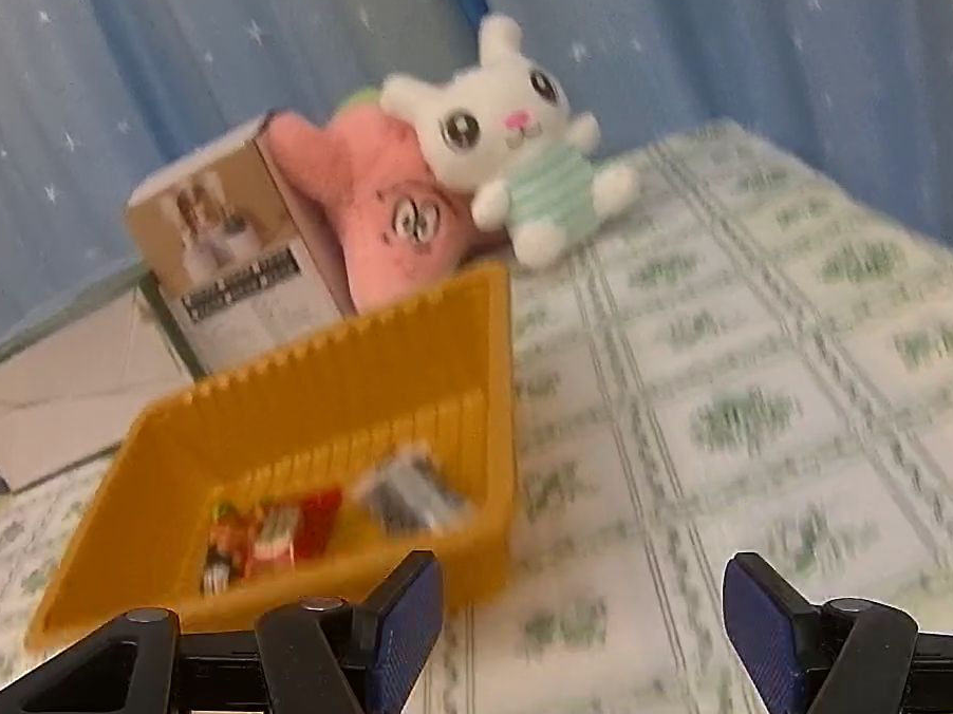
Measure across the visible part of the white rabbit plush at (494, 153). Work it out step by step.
True size: about 11.1 cm
Edge pixels: (450, 188), (566, 98)
Apparent size = sqrt((566 - 450)^2 + (188 - 98)^2) = 147 px
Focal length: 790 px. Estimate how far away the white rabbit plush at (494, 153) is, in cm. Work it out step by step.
Distance from the camera = focal length * true size / apparent size = 790 * 11.1 / 147 = 59.7 cm
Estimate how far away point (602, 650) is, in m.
0.29
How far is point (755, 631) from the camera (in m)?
0.11
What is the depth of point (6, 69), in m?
0.78
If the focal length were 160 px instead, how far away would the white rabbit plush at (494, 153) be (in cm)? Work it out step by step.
Distance from the camera = focal length * true size / apparent size = 160 * 11.1 / 147 = 12.1 cm
